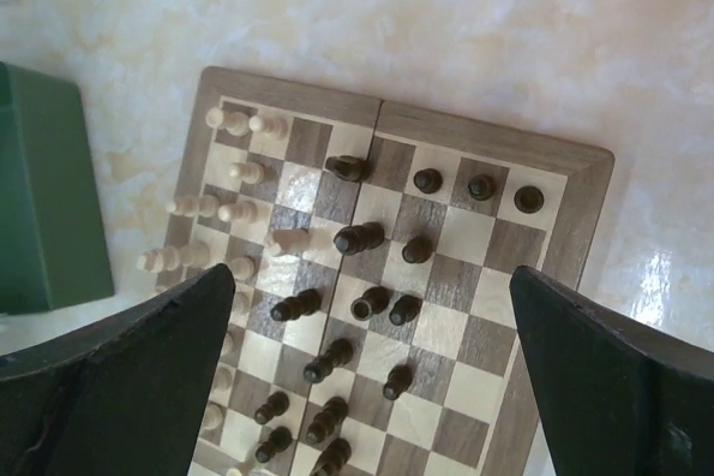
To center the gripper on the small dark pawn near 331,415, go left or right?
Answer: The answer is left.
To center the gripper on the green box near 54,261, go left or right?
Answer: The answer is left.
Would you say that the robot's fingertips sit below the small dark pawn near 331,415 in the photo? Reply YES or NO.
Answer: NO.
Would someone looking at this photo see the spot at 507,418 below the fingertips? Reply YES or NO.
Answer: YES.
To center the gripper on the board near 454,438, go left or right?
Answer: The answer is right.
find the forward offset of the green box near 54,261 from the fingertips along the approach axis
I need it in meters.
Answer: 0.120 m forward.
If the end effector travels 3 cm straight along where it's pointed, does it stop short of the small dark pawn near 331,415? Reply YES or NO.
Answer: NO
